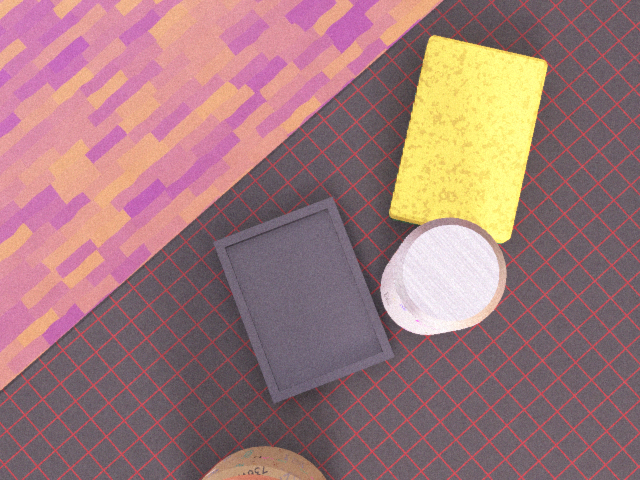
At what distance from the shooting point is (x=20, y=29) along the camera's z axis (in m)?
1.540

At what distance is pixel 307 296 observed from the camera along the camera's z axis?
679 mm

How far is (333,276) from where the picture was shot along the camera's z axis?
2.232 ft

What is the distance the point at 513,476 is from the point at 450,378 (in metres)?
0.066

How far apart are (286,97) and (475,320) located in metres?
1.013

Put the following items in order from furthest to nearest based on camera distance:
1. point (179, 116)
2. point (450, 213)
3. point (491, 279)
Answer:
1. point (179, 116)
2. point (450, 213)
3. point (491, 279)

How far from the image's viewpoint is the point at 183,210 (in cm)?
151.6

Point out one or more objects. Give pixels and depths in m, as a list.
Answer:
- can (444, 277): 0.549 m

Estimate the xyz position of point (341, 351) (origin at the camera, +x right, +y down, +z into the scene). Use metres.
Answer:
(0.012, 0.064, 0.676)

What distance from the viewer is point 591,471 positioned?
0.672 metres

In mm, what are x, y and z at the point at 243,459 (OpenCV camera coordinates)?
(-38, 110, 589)

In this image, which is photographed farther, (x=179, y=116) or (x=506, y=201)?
(x=179, y=116)

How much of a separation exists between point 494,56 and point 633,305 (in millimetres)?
165

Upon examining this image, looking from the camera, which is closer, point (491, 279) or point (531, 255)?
point (491, 279)

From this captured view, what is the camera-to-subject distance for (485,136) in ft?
2.187

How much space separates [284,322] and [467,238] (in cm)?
16.3

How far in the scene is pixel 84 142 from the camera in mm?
1525

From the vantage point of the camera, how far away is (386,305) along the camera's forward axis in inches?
25.83
